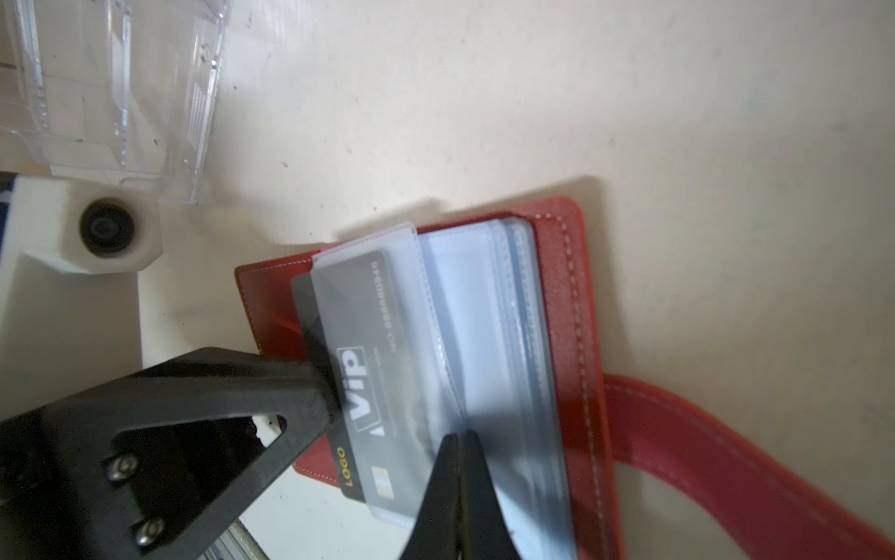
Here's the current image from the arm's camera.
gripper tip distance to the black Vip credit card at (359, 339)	4.7 centimetres
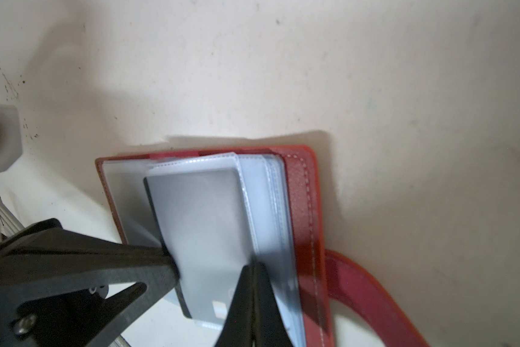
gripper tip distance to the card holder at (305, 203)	4.6 centimetres
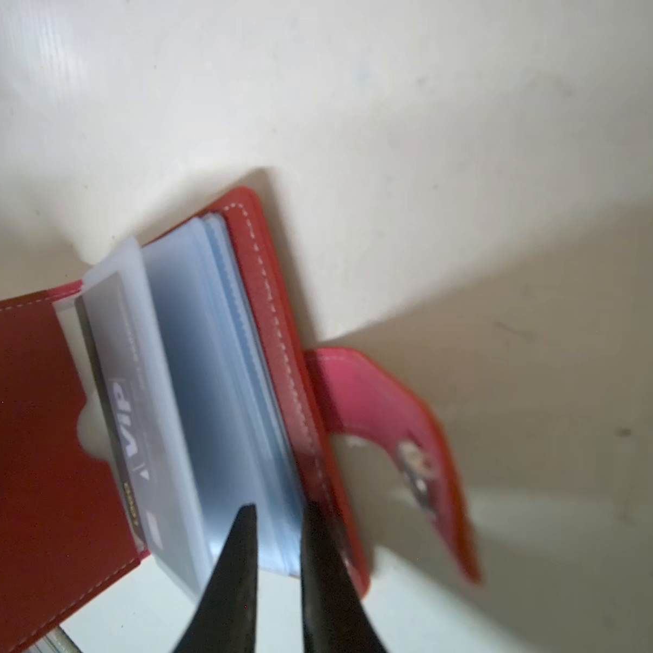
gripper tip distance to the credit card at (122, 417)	6.7 centimetres
